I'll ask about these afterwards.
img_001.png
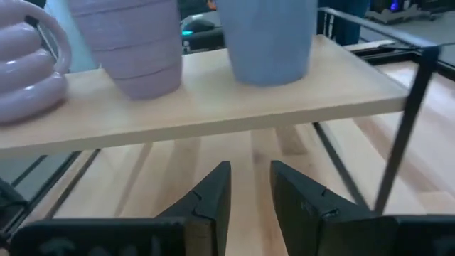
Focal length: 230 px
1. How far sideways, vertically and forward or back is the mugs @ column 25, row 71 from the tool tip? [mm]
It's 199 millimetres left, 32 millimetres up and 122 millimetres forward.
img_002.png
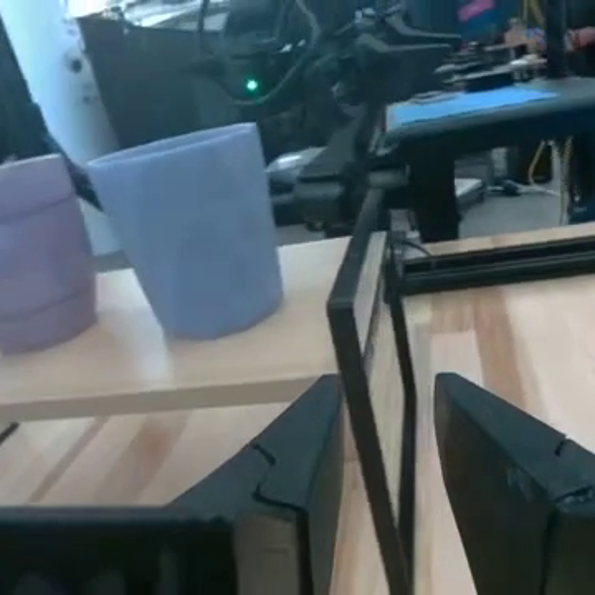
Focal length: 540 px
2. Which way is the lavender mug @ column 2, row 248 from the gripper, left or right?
The answer is left.
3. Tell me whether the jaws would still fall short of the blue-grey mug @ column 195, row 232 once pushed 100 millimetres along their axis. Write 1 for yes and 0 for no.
1
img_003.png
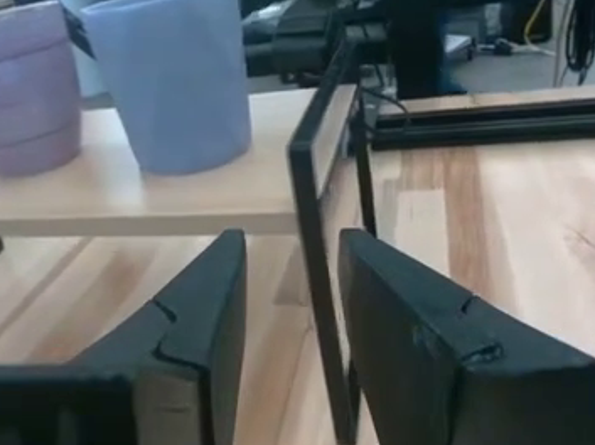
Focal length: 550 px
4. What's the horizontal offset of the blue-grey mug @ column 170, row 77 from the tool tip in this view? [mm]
Should be 47 millimetres left.
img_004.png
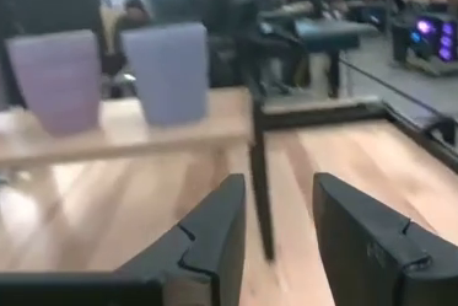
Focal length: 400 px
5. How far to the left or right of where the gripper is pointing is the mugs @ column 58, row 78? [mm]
Roughly 197 millimetres left for the mugs @ column 58, row 78.
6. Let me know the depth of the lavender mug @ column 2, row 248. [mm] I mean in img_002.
It's about 285 millimetres away.
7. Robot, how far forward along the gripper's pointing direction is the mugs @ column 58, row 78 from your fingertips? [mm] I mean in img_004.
Approx. 299 millimetres.
